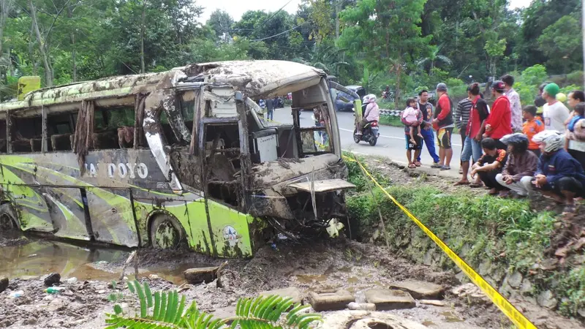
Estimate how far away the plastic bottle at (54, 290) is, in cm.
572.7
